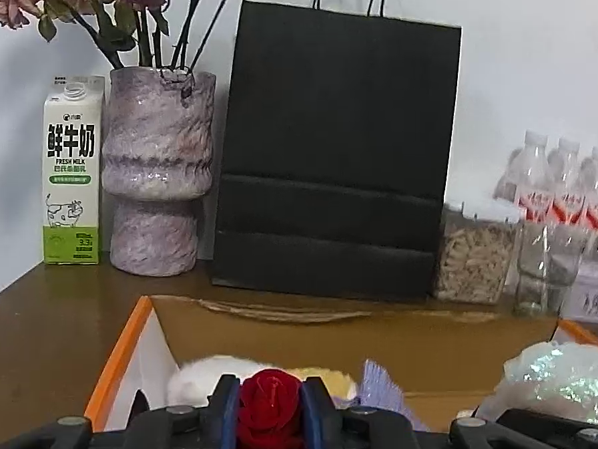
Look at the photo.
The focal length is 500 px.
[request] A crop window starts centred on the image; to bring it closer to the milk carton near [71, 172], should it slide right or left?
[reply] left
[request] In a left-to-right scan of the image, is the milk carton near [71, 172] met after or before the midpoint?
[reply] before
